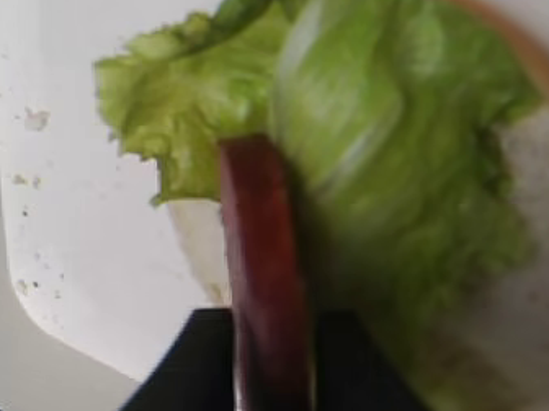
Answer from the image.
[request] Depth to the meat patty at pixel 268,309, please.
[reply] The depth is 0.103 m.
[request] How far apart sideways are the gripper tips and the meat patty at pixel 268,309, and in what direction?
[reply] Roughly 0.001 m left for the meat patty at pixel 268,309.
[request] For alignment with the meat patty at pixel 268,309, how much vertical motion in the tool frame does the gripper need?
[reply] Go 0.018 m up.
